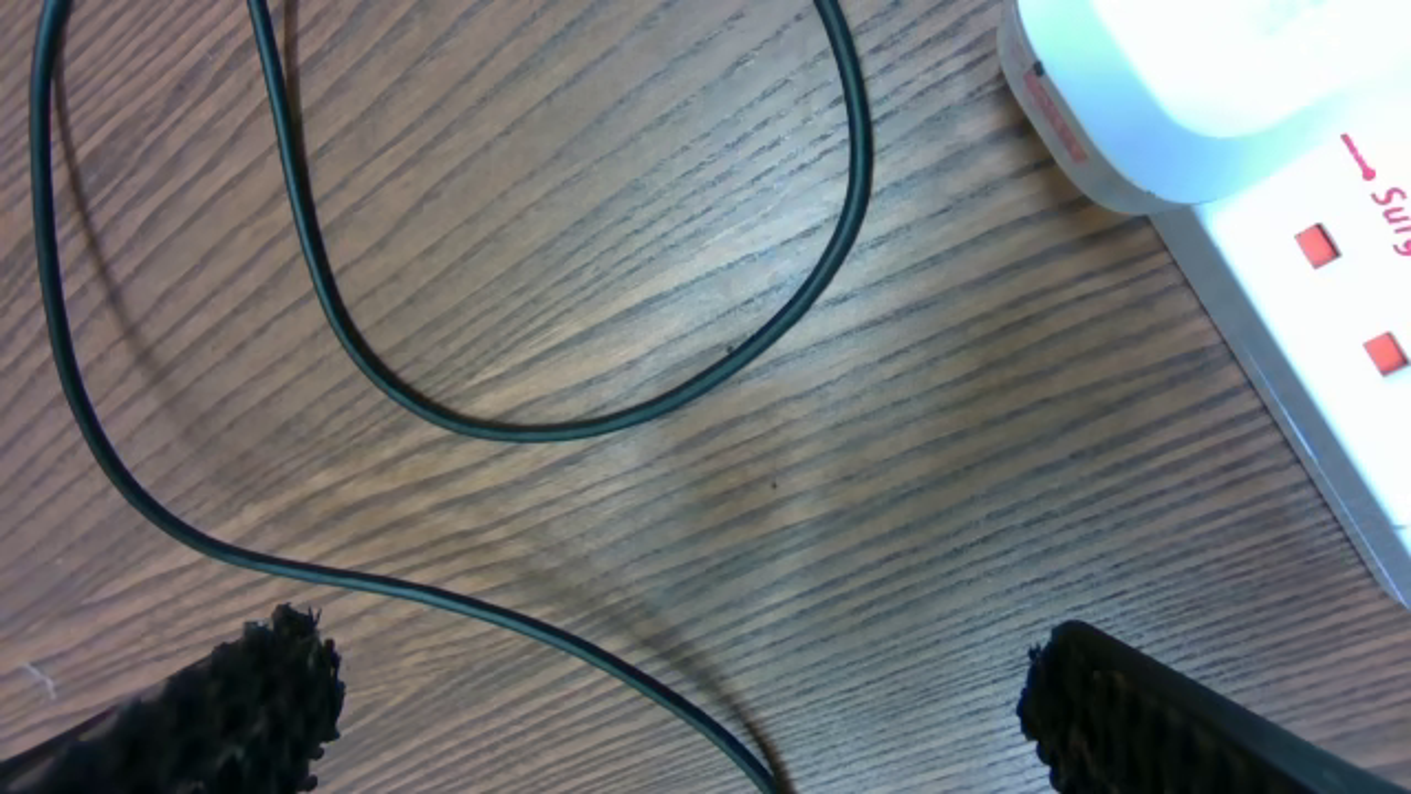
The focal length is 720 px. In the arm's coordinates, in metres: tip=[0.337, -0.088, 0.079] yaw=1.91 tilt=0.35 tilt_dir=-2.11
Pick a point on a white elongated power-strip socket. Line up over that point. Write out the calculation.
White elongated power-strip socket: at (1315, 320)
Spot straight below the gripper: (780, 477)
Gap right in the picture ≈ 0.098 m
Gap up in the picture ≈ 0.043 m
Picture right, in the arm's axes = (cos(yaw), sin(yaw)) = (cos(1.91), sin(1.91)) = (-0.333, 0.943)
Picture up, in the arm's axes = (-sin(yaw), cos(yaw)) = (-0.943, -0.333)
Move = gap right * picture right + gap up * picture up = 0.098 * (-0.333, 0.943) + 0.043 * (-0.943, -0.333) = (-0.073, 0.078) m
New position = tip + move = (0.337, -0.088) + (-0.073, 0.078) = (0.264, -0.010) m
Length of the move = sqrt((-0.073)^2 + 0.078^2) = 0.107 m
Lined up before the move (within 0.02 m)? 0.107 >= 0.02, so no
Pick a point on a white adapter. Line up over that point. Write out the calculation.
White adapter: at (1246, 144)
Spot straight below the gripper: (780, 477)
Gap right in the picture ≈ 0.069 m
Gap up in the picture ≈ 0.068 m
Picture right, in the arm's axes = (cos(yaw), sin(yaw)) = (cos(1.91), sin(1.91)) = (-0.333, 0.943)
Picture up, in the arm's axes = (-sin(yaw), cos(yaw)) = (-0.943, -0.333)
Move = gap right * picture right + gap up * picture up = 0.069 * (-0.333, 0.943) + 0.068 * (-0.943, -0.333) = (-0.087, 0.042) m
New position = tip + move = (0.337, -0.088) + (-0.087, 0.042) = (0.250, -0.046) m
Length of the move = sqrt((-0.087)^2 + 0.042^2) = 0.097 m
Lined up before the move (within 0.02 m)? 0.097 >= 0.02, so no
